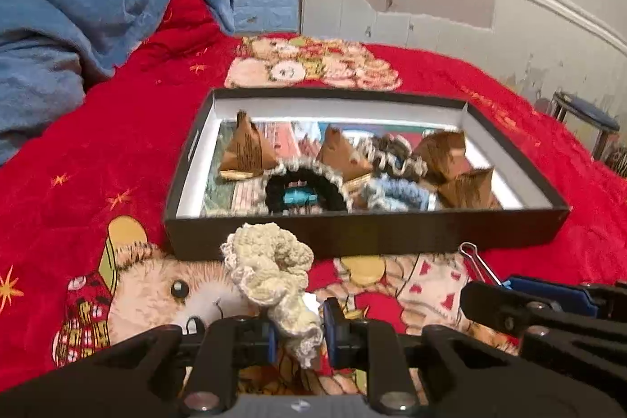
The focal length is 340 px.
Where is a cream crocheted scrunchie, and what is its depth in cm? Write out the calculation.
Position in the image: (271, 270)
Endpoints: (240, 227), (321, 326)
Apparent size = sqrt((321 - 240)^2 + (326 - 227)^2) = 128 px
Actual size ≈ 5.0 cm
Depth = focal length * actual size / apparent size = 340 * 5.0 / 128 = 13.3 cm
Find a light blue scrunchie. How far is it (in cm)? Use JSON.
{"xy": [395, 198], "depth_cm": 25.0}
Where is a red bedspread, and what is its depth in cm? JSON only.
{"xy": [79, 171], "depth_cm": 27.2}
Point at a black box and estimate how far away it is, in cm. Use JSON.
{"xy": [363, 232], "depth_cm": 20.8}
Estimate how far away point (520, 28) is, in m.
0.924
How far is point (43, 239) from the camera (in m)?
0.208
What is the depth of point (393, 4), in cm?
87.0
